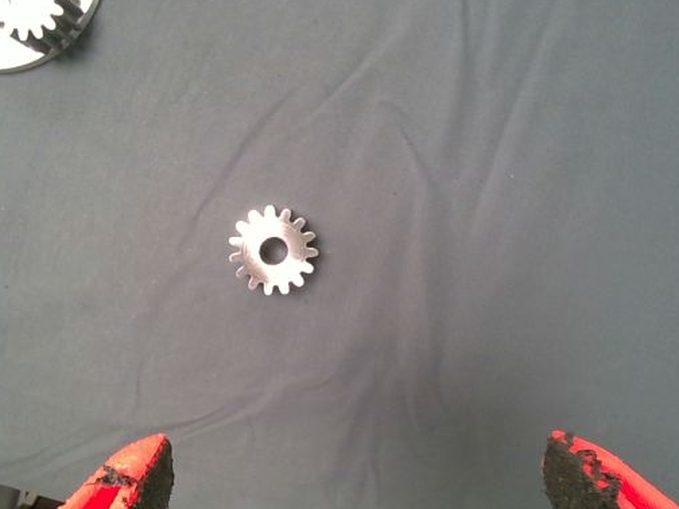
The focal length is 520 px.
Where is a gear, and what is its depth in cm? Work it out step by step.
Pixel: (266, 229)
Opposite edges: (243, 221), (304, 281)
Apparent size = sqrt((304 - 243)^2 + (281 - 221)^2) = 86 px
True size: about 4.9 cm
Distance from the camera = focal length * true size / apparent size = 520 * 4.9 / 86 = 29.6 cm
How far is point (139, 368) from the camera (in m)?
0.334
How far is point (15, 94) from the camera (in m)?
0.302
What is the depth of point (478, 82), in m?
0.315
